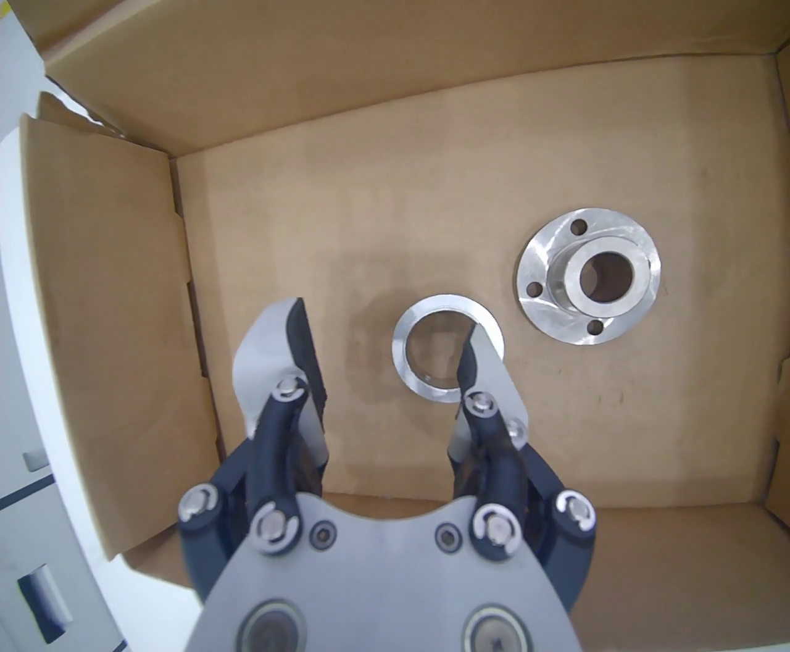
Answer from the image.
Quick one: is the metal flanged bushing seen at x=582, y=259 under 3 centimeters wide?
A) No B) Yes
Answer:
A
hey which is further back, the washer seen at x=426, y=306 or the metal flanged bushing seen at x=582, y=259
A) the washer B) the metal flanged bushing
Answer:
A
For the log: distance between the washer seen at x=426, y=306 and the metal flanged bushing seen at x=582, y=259?
A) 2 centimeters B) 6 centimeters C) 10 centimeters D) 4 centimeters
Answer:
B
